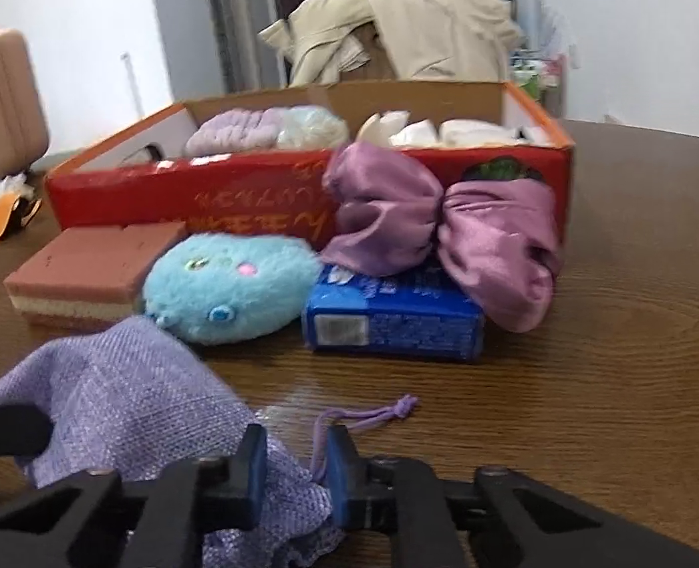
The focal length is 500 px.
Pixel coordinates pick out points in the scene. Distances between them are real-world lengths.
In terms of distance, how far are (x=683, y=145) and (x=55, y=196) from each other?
0.647m

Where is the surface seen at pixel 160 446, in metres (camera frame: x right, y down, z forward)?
(-0.054, 0.047, 0.130)

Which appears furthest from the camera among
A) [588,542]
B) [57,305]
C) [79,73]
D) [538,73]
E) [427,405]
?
[79,73]

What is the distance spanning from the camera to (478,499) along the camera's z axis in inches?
3.26

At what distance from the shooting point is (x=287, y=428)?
0.596ft

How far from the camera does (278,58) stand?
433.7 cm

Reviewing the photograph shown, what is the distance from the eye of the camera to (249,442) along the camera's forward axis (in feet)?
0.365

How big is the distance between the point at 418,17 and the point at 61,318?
0.994m

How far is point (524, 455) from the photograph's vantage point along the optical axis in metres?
0.161

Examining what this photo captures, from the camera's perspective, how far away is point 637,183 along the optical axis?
0.375m

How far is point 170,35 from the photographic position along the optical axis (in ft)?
8.166

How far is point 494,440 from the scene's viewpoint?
0.553ft

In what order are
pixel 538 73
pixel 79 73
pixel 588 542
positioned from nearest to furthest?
1. pixel 588 542
2. pixel 538 73
3. pixel 79 73

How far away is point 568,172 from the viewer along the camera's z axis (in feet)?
0.766

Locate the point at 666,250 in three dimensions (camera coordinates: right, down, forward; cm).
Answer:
(20.8, -2.5, 27.7)

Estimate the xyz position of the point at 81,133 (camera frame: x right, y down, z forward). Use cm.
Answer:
(-167.3, -99.4, 272.9)

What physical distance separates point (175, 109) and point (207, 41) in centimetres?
305.8

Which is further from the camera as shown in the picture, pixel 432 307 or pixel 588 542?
pixel 432 307

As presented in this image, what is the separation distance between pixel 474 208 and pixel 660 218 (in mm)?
218

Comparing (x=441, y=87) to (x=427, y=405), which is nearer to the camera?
(x=427, y=405)

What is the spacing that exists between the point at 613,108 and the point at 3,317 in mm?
1465

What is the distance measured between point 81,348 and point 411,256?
134 mm

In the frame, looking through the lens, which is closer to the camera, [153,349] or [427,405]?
[153,349]
